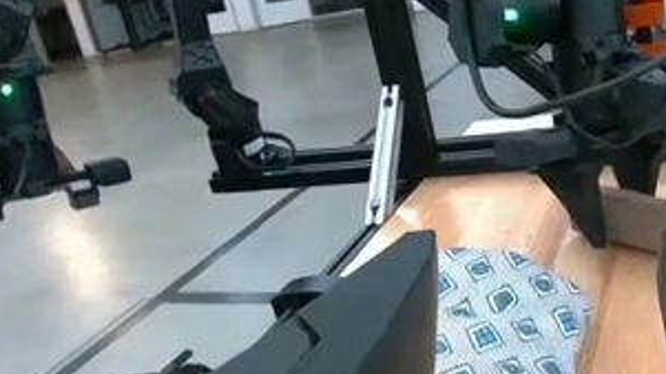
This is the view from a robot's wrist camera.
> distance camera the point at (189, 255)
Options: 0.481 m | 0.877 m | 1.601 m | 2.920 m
2.920 m
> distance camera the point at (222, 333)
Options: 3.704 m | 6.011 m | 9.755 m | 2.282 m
2.282 m
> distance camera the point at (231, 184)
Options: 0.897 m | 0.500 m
0.897 m
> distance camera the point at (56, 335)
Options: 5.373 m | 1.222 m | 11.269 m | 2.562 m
2.562 m
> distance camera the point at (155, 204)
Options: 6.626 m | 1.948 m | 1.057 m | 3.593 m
3.593 m
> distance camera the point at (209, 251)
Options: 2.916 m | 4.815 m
2.916 m
